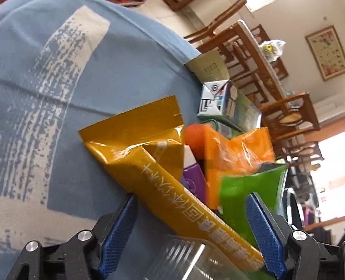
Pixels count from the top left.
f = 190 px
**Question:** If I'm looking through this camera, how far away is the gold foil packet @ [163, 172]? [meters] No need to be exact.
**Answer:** Approx. 0.11 m

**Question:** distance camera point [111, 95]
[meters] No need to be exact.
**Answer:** Approx. 0.15 m

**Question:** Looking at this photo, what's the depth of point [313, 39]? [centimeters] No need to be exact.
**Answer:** Approx. 235 cm

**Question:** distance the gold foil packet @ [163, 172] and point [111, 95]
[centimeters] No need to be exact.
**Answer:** Approx. 8 cm

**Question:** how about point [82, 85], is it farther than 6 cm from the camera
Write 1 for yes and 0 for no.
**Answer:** 1

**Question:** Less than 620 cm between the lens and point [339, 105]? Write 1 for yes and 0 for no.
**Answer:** 1

